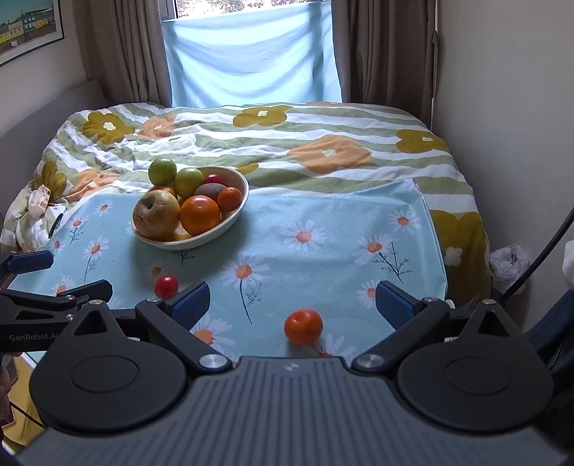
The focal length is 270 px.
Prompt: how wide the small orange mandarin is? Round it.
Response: 4 centimeters

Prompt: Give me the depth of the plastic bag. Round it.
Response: 59 centimeters

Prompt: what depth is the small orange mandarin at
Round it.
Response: 25 centimeters

